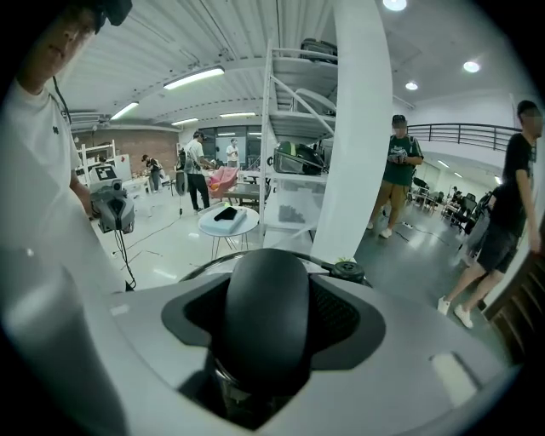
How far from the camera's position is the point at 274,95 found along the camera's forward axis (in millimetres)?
1107

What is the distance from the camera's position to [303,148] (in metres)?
0.885

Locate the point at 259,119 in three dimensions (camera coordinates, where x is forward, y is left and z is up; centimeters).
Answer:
(451.1, 53.8, 378.1)

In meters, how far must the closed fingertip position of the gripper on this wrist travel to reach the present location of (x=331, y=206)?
0.715

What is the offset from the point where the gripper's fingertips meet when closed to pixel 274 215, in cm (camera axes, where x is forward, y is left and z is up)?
(102.9, -2.4, 3.3)

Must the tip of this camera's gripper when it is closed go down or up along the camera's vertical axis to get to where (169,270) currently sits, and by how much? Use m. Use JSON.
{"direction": "down", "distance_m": 0.616}

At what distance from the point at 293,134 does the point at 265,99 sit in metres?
0.840

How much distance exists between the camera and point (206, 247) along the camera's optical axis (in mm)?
1634

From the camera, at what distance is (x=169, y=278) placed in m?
1.116

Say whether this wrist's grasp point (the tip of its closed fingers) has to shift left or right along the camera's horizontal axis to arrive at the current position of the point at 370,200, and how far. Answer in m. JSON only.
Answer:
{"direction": "right", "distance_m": 0.565}

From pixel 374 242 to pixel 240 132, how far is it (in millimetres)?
5807

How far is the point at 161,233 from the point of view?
5.871 ft

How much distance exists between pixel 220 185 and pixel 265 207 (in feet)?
6.464

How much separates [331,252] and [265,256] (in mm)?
842

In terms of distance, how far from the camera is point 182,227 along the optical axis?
6.630ft

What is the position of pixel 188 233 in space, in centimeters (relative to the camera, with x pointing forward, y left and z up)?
(188.3, 137.5, -33.1)

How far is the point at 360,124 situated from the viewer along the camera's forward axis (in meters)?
0.493

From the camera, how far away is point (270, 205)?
3.660ft

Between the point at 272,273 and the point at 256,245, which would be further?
the point at 256,245

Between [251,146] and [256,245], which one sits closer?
[256,245]

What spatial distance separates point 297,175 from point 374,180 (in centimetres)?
49.1

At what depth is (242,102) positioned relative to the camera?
131.40 inches

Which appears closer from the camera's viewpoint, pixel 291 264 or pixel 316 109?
pixel 291 264

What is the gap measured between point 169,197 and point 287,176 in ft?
13.178

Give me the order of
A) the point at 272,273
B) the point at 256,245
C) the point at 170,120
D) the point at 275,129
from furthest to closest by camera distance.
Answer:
the point at 170,120 → the point at 256,245 → the point at 275,129 → the point at 272,273

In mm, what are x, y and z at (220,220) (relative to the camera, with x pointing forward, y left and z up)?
(914, 382, -48)

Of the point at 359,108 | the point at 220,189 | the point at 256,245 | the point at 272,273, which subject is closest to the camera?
the point at 272,273
